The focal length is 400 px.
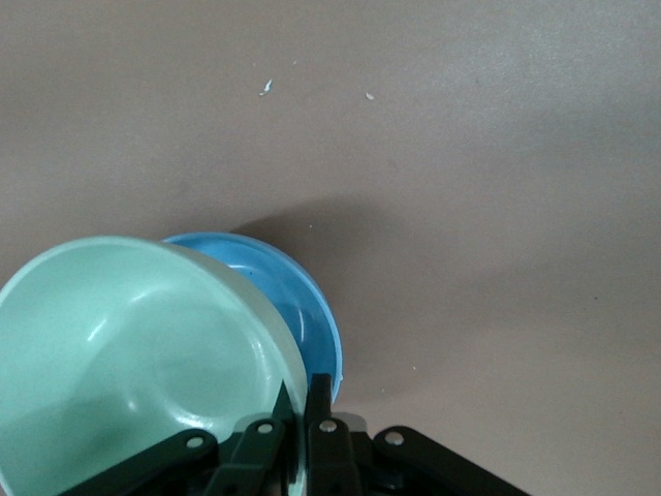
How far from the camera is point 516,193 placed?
225 mm

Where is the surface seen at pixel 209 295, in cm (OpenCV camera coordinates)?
(-5.5, 2.0, 17.7)

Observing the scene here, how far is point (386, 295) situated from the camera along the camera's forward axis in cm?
24.6

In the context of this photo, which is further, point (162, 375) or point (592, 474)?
point (592, 474)

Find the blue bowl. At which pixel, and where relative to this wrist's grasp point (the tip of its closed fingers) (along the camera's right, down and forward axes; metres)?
(309, 301), offset (-0.003, -0.031, 0.061)

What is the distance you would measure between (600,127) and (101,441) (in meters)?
0.29

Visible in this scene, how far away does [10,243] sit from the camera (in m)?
0.26

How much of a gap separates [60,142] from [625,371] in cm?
37.5

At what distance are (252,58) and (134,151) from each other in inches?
3.59

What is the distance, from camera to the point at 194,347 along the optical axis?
18.6 cm

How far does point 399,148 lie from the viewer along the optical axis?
0.742 feet

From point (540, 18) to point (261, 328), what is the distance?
0.21 metres

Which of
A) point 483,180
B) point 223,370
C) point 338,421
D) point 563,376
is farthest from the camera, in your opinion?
point 563,376

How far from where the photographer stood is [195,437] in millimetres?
110

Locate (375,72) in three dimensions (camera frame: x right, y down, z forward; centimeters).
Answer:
(2.3, -9.7, 21.9)

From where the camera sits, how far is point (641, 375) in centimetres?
24.1

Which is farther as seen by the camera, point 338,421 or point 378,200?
point 378,200

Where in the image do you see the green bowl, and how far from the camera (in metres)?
(134, 350), 0.185 metres

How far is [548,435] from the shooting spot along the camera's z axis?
0.832 ft
